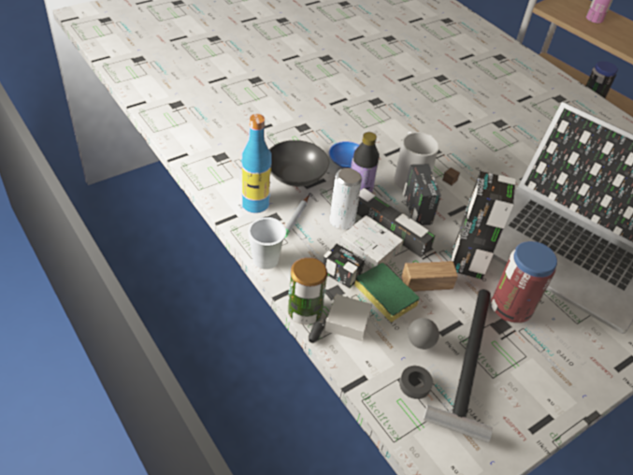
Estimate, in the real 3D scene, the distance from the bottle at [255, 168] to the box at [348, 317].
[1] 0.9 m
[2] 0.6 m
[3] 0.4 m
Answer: 3
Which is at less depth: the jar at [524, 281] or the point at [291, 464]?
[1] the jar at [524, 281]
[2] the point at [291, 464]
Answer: 1
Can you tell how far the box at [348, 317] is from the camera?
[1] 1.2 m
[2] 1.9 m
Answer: 1
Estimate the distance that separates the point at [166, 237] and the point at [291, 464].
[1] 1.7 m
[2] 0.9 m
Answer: 2
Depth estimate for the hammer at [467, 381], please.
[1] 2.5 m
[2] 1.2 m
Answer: 2
